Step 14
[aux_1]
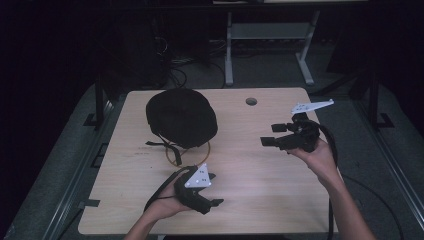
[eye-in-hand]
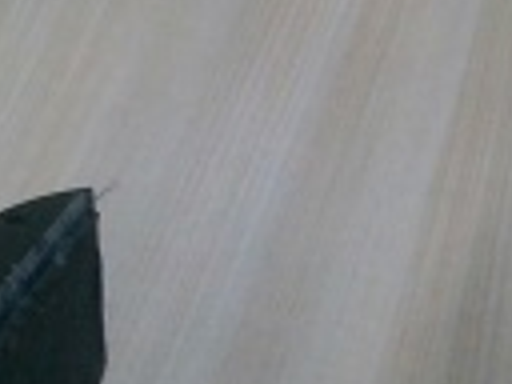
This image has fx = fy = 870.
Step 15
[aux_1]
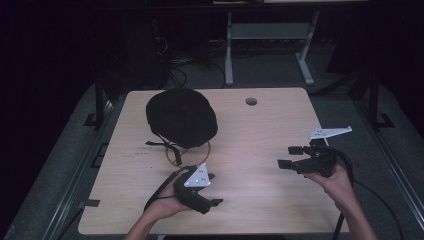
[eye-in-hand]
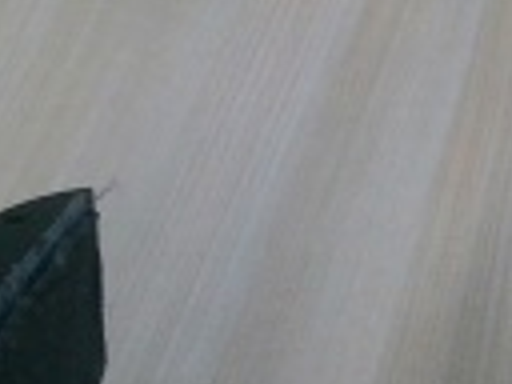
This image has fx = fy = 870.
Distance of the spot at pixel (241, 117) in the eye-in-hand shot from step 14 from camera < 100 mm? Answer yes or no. no
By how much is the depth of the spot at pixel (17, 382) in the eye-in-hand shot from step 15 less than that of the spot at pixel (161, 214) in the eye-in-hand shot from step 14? 111 mm
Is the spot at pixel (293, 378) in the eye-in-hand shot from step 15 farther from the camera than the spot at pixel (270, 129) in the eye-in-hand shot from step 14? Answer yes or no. no
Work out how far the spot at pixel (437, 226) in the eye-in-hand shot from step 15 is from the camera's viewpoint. approximately 179 mm
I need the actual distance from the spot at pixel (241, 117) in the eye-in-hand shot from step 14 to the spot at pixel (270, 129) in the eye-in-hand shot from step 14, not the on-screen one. approximately 8 mm
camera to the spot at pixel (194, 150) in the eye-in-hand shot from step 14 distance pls approximately 198 mm
